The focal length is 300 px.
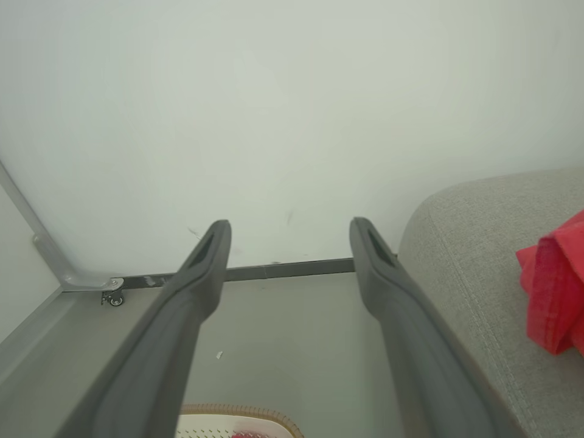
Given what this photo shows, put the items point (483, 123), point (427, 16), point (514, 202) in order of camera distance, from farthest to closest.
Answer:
point (483, 123), point (427, 16), point (514, 202)

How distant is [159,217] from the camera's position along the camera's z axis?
2.405 ft

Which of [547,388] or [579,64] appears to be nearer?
[547,388]

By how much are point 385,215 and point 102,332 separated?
759mm

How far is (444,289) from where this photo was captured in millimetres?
309

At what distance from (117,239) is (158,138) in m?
0.34

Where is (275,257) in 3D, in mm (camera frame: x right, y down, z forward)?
(-40, 96, 764)

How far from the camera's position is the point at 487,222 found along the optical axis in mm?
326

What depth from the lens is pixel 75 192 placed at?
71.5 cm

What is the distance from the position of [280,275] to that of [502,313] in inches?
23.15

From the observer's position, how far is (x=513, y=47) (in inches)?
18.65

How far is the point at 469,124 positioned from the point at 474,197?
0.806 ft

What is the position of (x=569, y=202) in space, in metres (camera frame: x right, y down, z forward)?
(0.278, -0.017, 0.310)

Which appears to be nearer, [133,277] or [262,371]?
[262,371]

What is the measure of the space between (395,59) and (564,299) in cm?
44.7

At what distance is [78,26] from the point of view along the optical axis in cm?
51.3

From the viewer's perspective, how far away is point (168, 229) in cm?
75.0

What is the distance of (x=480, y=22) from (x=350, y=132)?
249 millimetres

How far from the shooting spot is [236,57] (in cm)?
52.2

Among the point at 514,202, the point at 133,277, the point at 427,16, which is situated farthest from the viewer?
the point at 133,277

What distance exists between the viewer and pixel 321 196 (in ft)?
2.16

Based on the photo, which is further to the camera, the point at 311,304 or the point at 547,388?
the point at 311,304

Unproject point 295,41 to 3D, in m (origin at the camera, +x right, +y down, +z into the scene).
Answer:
(0.007, -0.295, 0.500)
